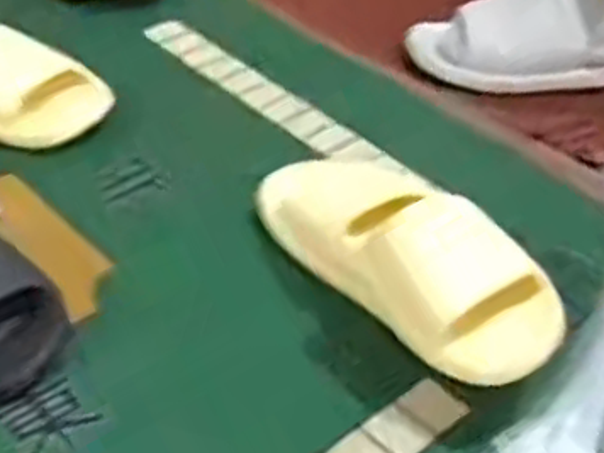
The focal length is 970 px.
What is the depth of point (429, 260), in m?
0.62
